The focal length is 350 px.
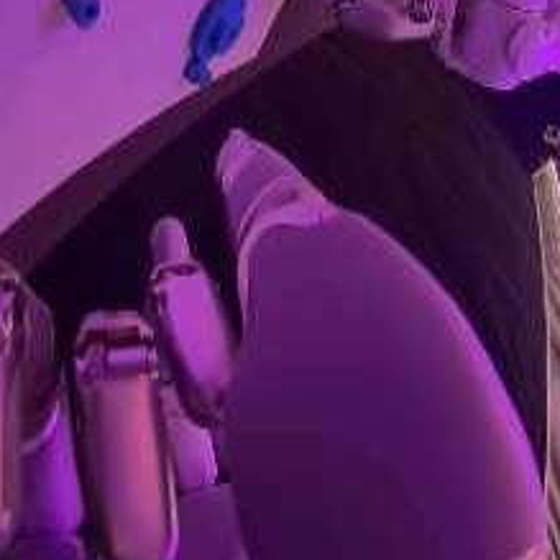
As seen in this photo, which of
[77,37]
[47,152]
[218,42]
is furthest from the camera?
[218,42]

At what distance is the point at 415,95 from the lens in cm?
154.6

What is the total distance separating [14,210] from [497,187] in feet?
6.982

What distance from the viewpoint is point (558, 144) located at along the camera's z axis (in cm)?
215.1

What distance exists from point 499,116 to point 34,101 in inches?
113.39

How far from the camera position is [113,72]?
19.3cm

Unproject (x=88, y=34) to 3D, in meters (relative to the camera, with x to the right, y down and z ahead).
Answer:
(-0.099, -0.102, 0.145)

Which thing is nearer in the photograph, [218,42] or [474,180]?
[218,42]

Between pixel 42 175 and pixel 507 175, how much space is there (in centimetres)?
241.2

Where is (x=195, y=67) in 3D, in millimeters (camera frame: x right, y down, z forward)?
(-74, -150, 277)

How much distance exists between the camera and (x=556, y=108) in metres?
2.050

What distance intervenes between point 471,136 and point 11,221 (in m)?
2.142

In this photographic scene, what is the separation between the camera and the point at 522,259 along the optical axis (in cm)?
159.3

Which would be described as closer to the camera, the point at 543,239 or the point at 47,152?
the point at 47,152

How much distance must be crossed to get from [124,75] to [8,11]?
0.119m

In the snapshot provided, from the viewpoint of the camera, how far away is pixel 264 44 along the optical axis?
0.428 metres

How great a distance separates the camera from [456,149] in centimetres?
157.6

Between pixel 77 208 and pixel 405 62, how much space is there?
183.4 centimetres

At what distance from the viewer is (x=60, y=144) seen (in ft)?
0.625

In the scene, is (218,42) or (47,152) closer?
(47,152)

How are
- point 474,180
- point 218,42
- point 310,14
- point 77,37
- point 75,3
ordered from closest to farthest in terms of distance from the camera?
point 75,3 → point 77,37 → point 218,42 → point 310,14 → point 474,180

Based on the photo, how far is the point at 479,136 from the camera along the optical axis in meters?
1.844

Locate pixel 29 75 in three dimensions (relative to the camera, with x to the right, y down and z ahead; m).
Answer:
(-0.118, -0.078, 0.126)
